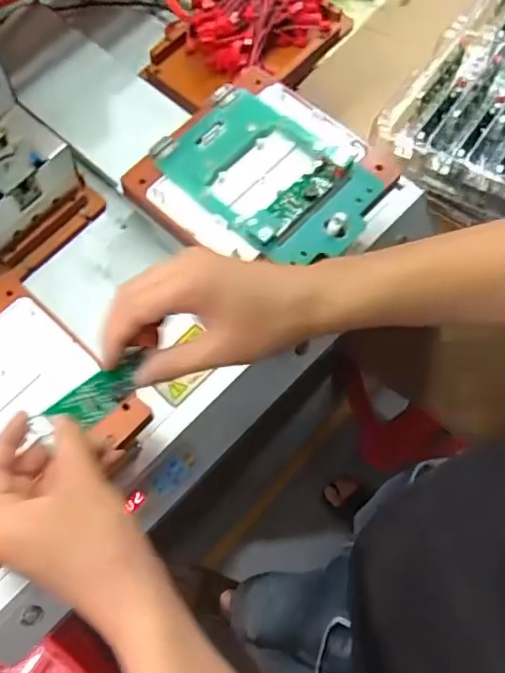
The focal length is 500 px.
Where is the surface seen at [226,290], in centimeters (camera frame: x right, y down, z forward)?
(-1.7, -2.5, 30.7)

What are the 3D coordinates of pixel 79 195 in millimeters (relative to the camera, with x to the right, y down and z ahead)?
(-191, -150, 561)

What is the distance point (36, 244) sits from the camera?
1.786 ft

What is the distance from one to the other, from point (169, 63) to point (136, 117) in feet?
0.254

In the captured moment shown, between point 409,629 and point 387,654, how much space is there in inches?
1.29

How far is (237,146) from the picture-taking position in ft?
1.776

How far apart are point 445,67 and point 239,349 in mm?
496

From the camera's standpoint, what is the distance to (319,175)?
52.3 centimetres

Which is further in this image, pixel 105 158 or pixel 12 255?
pixel 105 158

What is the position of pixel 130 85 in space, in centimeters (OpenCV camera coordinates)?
(-14.5, -28.2, 62.0)

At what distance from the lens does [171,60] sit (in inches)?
25.67

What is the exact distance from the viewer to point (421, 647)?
314 millimetres

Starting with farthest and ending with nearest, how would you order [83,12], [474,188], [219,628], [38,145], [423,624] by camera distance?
1. [219,628]
2. [83,12]
3. [474,188]
4. [38,145]
5. [423,624]

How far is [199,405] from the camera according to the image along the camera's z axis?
1.607ft

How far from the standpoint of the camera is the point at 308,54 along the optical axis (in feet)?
2.173

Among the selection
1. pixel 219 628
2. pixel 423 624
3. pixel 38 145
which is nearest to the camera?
pixel 423 624

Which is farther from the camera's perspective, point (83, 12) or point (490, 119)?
point (83, 12)

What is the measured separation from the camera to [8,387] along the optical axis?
1.385ft

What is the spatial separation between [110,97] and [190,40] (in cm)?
12.4

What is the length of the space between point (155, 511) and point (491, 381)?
25.79 inches

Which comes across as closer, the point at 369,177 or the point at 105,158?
the point at 369,177

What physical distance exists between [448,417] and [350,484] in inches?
17.20

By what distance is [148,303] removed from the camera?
0.307m
